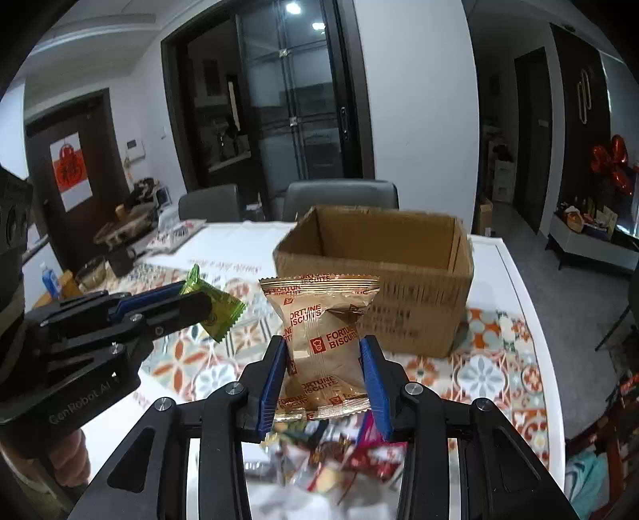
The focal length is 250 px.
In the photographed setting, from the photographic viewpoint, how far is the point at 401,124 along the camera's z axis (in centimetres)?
107.3

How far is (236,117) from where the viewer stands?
289.6 cm

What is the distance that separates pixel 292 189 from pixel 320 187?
3.71 inches

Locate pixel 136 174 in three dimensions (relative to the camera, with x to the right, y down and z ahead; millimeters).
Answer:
(-1795, -969, 1714)

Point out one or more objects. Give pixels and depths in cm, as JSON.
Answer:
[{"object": "gold foil packet", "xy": [321, 340], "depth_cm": 10.7}, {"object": "tabletop", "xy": [516, 288], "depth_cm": 38.2}]

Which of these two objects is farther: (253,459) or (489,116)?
(489,116)

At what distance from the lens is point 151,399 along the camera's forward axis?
0.28m

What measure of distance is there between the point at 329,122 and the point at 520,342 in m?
1.46

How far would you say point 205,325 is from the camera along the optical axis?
134mm

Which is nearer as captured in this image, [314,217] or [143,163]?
[314,217]

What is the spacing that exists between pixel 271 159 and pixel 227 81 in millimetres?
2247

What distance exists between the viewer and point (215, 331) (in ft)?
0.45

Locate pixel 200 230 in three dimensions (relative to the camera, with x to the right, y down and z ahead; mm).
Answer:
(-469, -171, 845)

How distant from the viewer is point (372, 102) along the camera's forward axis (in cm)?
104.9

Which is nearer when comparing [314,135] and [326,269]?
[326,269]

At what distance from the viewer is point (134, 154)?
1.61 m

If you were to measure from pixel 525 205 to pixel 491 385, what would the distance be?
313.6cm

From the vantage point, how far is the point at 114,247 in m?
0.65
